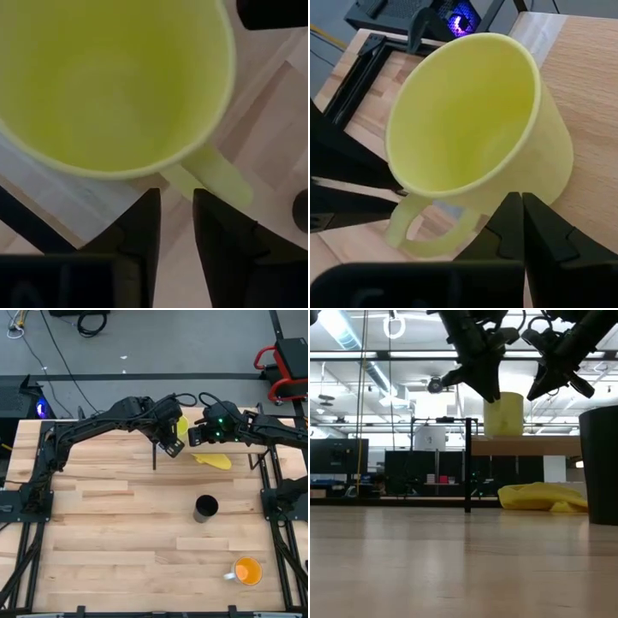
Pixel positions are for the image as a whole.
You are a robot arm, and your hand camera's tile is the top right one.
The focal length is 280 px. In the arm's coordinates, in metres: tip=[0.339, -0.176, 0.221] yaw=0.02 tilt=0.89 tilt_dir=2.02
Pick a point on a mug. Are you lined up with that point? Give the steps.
Mug: pixel (475, 136)
Spot straight below the gripper: (574, 234)
Offset right in the picture: about -0.053 m
Offset up in the picture: about 0.066 m
Picture right, in the arm's axes = (cos(yaw), sin(yaw)) = (cos(0.02), sin(0.02)) = (1.000, 0.020)
Picture up, in the arm's axes = (-sin(yaw), cos(yaw)) = (-0.020, 1.000)
Move = offset right * picture right + offset up * picture up = -0.053 * (1.000, 0.020) + 0.066 * (-0.020, 1.000) = (-0.054, 0.065) m
Goal = tip + move = (0.339, -0.176) + (-0.054, 0.065) = (0.285, -0.111) m
Length of the move = sqrt((-0.054)^2 + 0.065^2) = 0.085 m
Lined up (within 0.02 m)? 0.085 >= 0.02, so no
